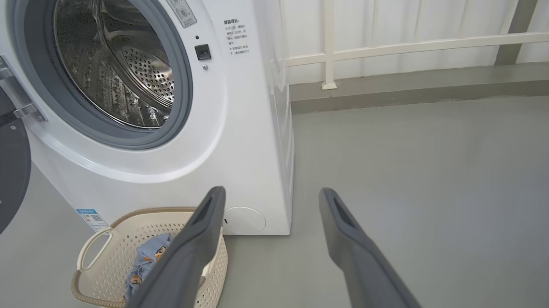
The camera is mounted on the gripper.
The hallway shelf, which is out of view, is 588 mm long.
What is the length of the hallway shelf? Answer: The hallway shelf is 588 mm long.
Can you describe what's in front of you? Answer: A white front-loading washing machine with its door open stands on a grey floor, with a cream basket holding some blue cloth in front of it and a white railing behind.
Need to know if pixel (475, 143) is further from the camera than the basket near (101, 280). (yes/no) Answer: yes
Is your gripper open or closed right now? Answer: My gripper is open.
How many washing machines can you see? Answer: I can see one washing machine.
